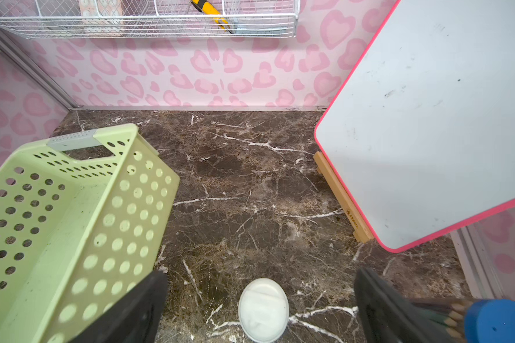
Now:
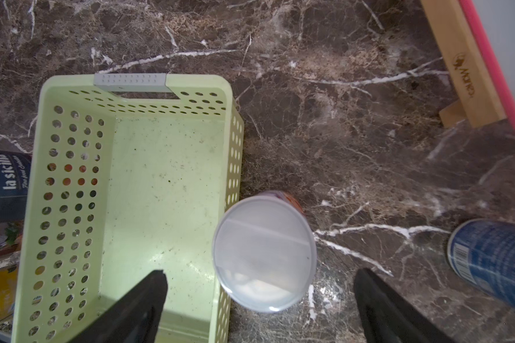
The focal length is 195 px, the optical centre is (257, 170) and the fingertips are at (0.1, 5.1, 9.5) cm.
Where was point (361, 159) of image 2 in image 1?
[317, 261]
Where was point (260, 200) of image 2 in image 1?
[262, 280]
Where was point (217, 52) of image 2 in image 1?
[231, 198]
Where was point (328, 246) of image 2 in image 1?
[304, 326]
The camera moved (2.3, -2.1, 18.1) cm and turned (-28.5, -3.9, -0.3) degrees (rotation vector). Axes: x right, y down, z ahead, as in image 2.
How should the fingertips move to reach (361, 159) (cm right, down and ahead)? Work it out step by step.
In image 1: (317, 261)
Lens distortion: small
Without the rotation = (317, 261) rotated by (28.5, 3.9, 0.3) degrees = (325, 159)
Shift in x = 325 - 361 = -36 px
Pixels from centre = 325 - 257 = 68 px
Depth = (focal length * move right - pixels from centre * move ahead) / shift = (195 * 2.3 - 68 * 18.1) / (-36) = (448.5 - 1230.8) / (-36) = -782.3 / (-36) = 21.7 cm
Right of the camera = (x - centre x) * depth / focal length = (361 - 257) * 21.7 / 195 = 11.6 cm
Down from the camera = (y - centre y) * depth / focal length = (159 - 170) * 21.7 / 195 = -1.2 cm
Offset = (right, down, depth) - fingertips = (11.6, -1.2, 21.7) - (0.1, 5.1, 9.5) = (11.5, -6.3, 12.2) cm
If I closed now, would that point be between the fingertips? no
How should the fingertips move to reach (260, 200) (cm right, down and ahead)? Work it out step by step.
In image 1: (262, 280)
Lens distortion: small, but non-square pixels can throw off triangulation
Depth by eye ≈ 12.2 cm
Right of the camera ≈ 0.2 cm
Down from the camera ≈ 1.7 cm
Offset = (right, down, depth) - fingertips = (0.2, 1.7, 12.2) - (0.1, 5.1, 9.5) = (0.1, -3.4, 2.7) cm
If I closed now, would that point be between the fingertips? no
